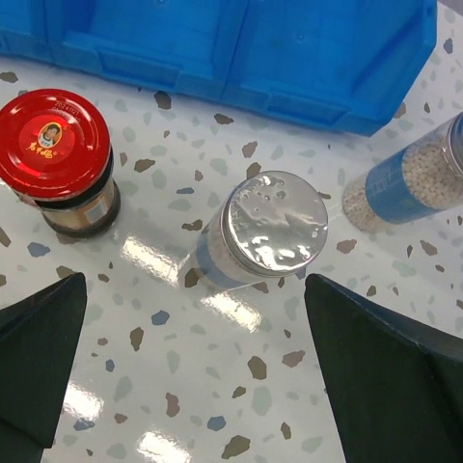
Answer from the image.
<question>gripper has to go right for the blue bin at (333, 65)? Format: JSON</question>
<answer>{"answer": true}</answer>
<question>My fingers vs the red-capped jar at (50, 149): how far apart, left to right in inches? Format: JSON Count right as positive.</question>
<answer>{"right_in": -3.2}</answer>
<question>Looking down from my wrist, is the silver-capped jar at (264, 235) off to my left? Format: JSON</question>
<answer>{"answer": false}</answer>
